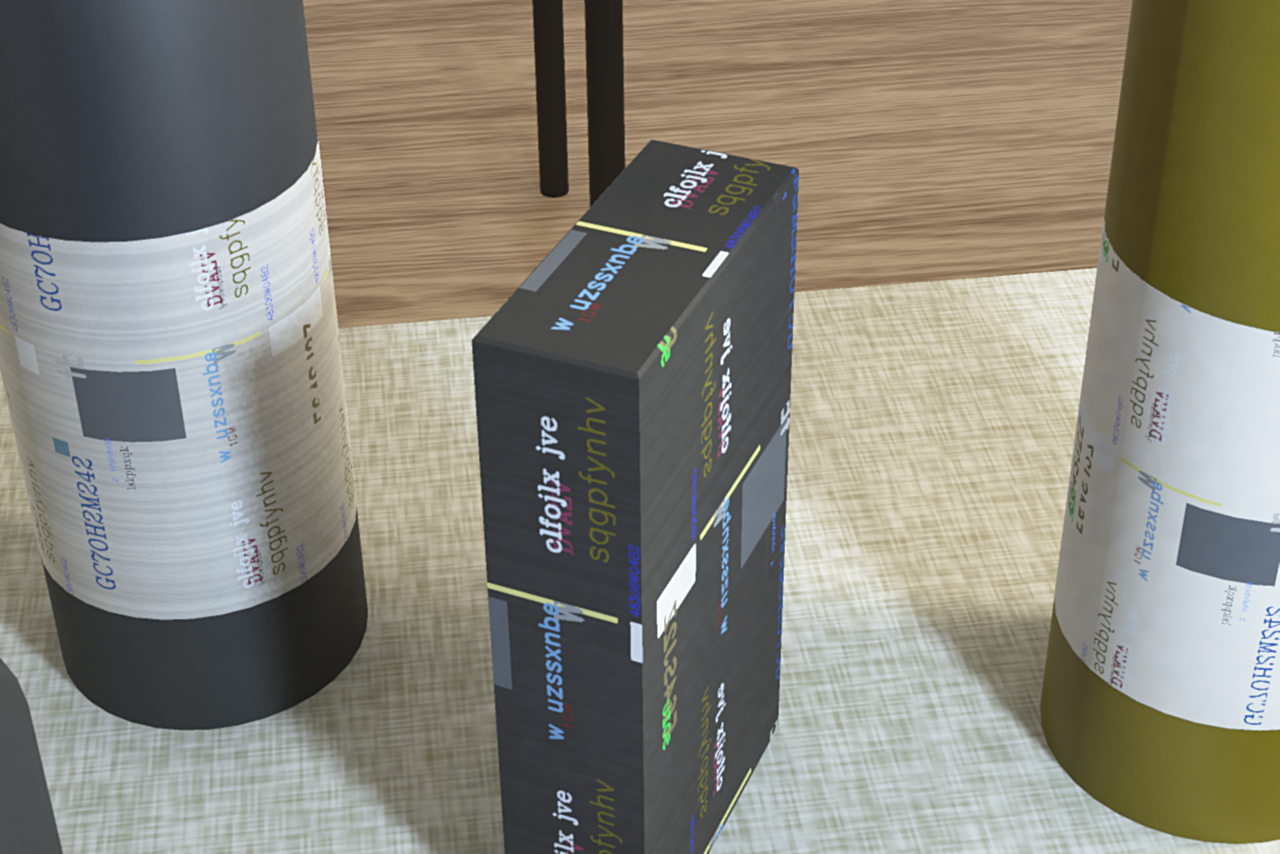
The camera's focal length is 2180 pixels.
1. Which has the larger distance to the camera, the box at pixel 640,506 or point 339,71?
My answer is point 339,71.
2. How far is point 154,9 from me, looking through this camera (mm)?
Roughly 478 millimeters from the viewpoint.
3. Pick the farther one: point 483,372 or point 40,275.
Point 40,275, I'd say.
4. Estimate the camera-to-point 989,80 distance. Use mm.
It's about 2276 millimeters away.
